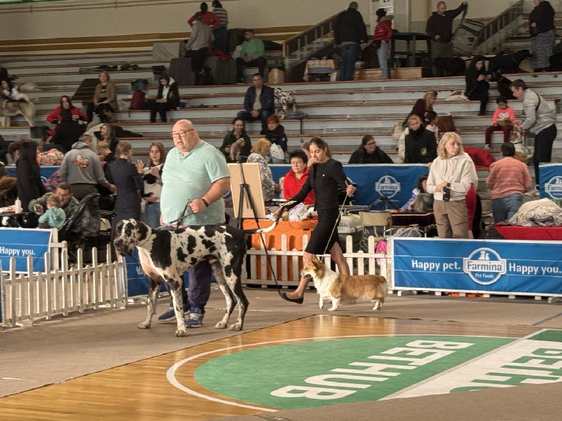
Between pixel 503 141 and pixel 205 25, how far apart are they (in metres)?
8.68

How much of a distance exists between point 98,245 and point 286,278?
2710 mm

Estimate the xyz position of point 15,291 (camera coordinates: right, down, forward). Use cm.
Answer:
(-252, 77, 950)

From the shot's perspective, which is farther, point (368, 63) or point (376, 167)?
point (368, 63)

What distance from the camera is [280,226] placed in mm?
12406

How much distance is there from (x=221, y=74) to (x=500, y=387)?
18.0 meters

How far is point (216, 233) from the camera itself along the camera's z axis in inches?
352

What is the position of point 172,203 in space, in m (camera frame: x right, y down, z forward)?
(-0.99, -0.06, 9.13)

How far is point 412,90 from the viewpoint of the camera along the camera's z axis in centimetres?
2161

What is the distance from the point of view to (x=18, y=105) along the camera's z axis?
2445cm

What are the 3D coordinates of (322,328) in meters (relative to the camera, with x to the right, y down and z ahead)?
(0.38, 1.08, 9.20)

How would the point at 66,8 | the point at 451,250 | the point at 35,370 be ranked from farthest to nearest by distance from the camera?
the point at 66,8
the point at 451,250
the point at 35,370

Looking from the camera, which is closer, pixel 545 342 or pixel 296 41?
pixel 545 342

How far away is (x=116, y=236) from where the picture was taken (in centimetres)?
890

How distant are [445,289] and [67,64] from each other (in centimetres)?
1879

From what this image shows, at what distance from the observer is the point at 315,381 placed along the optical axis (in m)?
6.98

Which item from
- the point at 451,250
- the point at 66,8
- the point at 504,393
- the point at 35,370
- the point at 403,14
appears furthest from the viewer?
the point at 66,8

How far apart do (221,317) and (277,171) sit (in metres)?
7.38

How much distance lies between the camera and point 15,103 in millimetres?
24406

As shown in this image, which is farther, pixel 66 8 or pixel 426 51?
pixel 66 8

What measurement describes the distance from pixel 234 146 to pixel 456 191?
6191 mm

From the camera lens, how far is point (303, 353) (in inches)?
316

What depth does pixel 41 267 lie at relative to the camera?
12039 mm
